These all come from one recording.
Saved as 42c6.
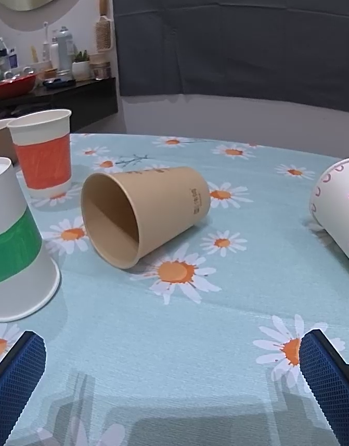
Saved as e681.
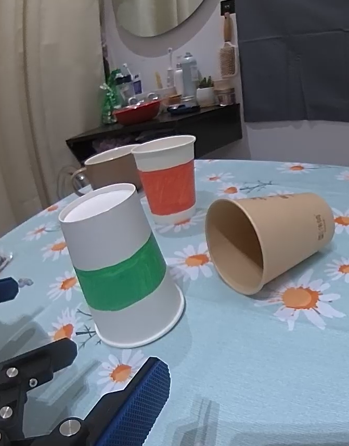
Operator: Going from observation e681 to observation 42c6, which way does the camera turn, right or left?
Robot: Right.
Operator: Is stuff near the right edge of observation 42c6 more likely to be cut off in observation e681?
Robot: Yes.
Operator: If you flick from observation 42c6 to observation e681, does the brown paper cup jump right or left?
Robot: Right.
